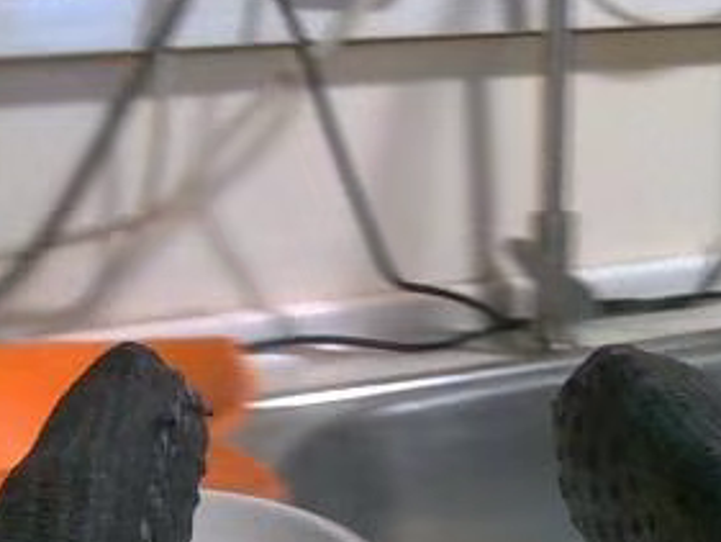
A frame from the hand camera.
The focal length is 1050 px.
depth of the surface at column 337, row 16
=> Approx. 62.7cm.
How far is the surface at column 670, row 222 from me, looking through this camera?
=> Approx. 78.4cm.
Distance of the surface at column 101, row 332 from the lens?
=> Approx. 64.7cm.
which is deeper the surface at column 660, row 29 or the surface at column 47, row 193
=> The surface at column 660, row 29.
please estimate depth for the surface at column 681, row 376
=> Approx. 9.2cm.
What's the z-distance of the surface at column 114, row 473 from the camera?
=> Approx. 7.6cm.
What's the spatial distance between the surface at column 670, row 222 and the surface at column 47, row 193?
=> Approx. 45.0cm.
